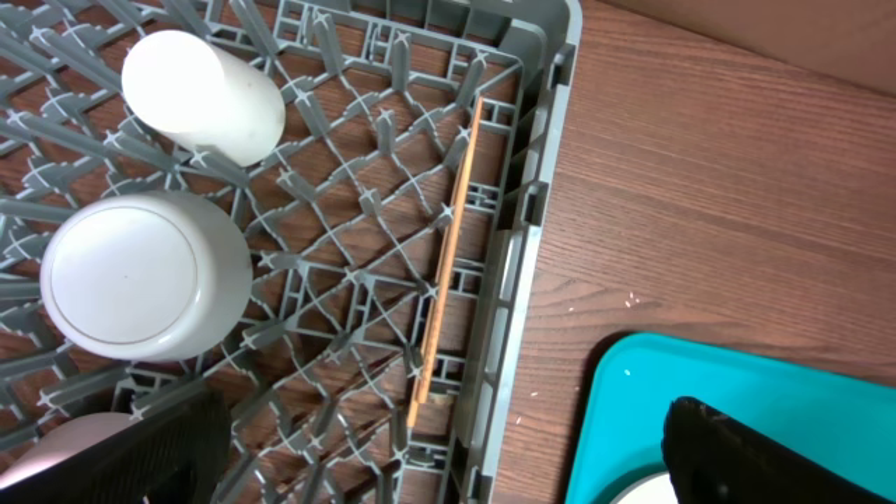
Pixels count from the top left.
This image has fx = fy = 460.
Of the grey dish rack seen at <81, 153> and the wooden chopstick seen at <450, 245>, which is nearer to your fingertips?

the wooden chopstick

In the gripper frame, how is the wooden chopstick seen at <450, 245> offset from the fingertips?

right by 0.1 cm; down by 6.9 cm; forward by 23.0 cm

